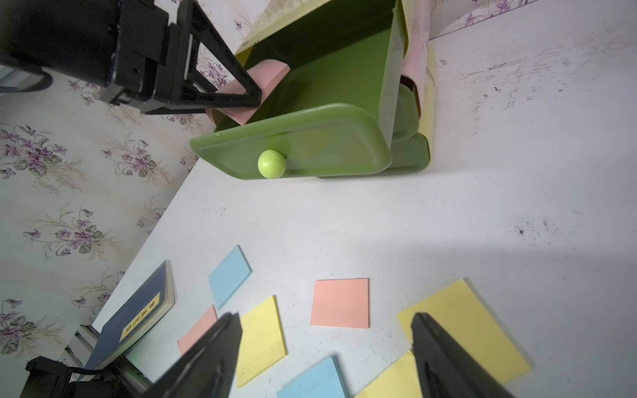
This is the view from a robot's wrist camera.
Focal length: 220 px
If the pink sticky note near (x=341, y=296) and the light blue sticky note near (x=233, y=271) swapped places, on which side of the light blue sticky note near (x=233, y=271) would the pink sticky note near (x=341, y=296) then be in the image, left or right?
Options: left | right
left
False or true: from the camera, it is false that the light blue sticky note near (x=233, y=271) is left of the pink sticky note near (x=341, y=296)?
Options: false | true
false
